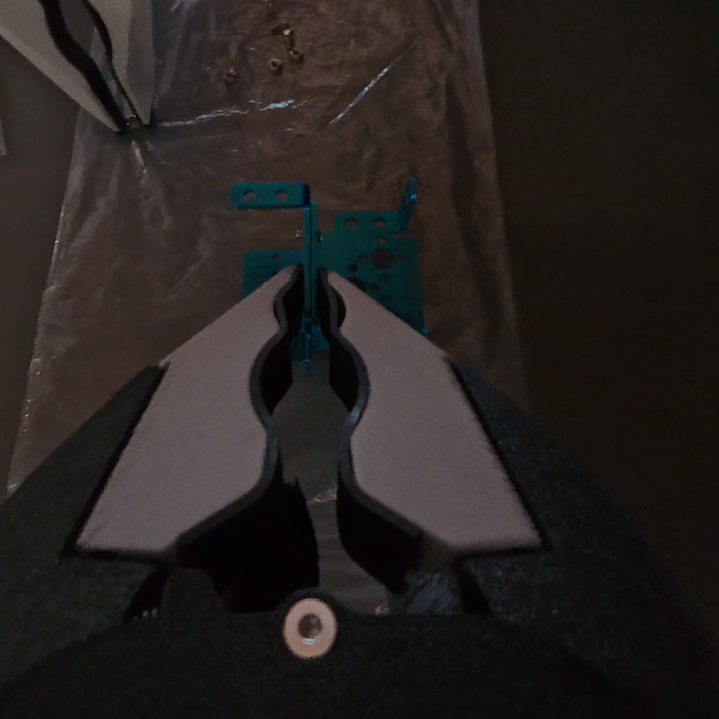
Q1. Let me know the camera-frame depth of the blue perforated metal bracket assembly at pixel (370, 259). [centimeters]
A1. 16.4

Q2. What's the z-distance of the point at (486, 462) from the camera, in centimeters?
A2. 7.9

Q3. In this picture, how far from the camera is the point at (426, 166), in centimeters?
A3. 19.1

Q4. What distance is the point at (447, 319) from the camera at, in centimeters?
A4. 17.8

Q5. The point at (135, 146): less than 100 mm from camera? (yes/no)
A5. No.

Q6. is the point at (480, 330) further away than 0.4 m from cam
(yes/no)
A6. No.

